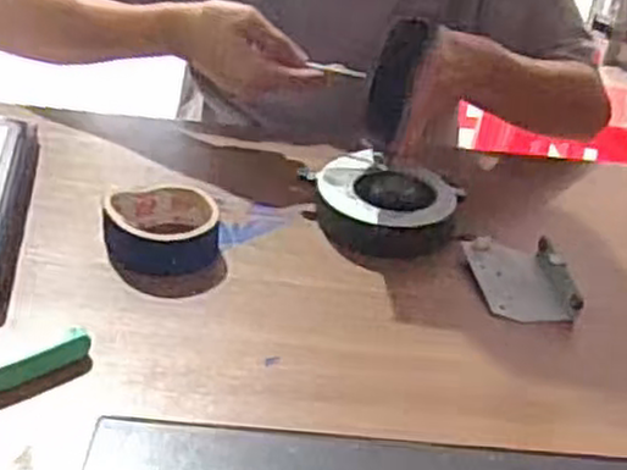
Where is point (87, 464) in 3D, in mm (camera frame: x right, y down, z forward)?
(-130, 131, 519)

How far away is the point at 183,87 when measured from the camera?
114.1cm

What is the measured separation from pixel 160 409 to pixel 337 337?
0.140 m

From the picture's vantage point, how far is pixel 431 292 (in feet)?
2.295

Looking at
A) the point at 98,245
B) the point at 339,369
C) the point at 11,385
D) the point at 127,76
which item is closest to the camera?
the point at 11,385

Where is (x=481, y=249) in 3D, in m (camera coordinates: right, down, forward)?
(0.138, 0.012, 0.747)

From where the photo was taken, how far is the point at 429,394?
24.41 inches

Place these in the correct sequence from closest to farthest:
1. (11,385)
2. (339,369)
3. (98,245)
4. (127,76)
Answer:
(11,385)
(339,369)
(98,245)
(127,76)

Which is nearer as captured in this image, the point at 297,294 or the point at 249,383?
the point at 249,383

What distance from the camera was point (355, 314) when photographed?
2.178 feet

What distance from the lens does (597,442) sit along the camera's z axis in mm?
601

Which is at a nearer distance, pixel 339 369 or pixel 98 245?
pixel 339 369

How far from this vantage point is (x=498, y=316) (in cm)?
68.8

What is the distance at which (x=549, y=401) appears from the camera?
0.626 metres

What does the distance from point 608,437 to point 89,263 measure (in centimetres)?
39.1

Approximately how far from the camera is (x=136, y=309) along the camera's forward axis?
2.112 ft

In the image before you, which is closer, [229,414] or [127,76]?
[229,414]

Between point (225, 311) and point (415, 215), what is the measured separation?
0.617 ft

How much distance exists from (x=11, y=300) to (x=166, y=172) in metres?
0.222

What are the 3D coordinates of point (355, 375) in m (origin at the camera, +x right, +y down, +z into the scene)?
(0.029, 0.096, 0.619)

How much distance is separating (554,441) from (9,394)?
35.2cm

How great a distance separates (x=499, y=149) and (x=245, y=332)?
1.462 ft

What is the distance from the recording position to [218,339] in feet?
2.053
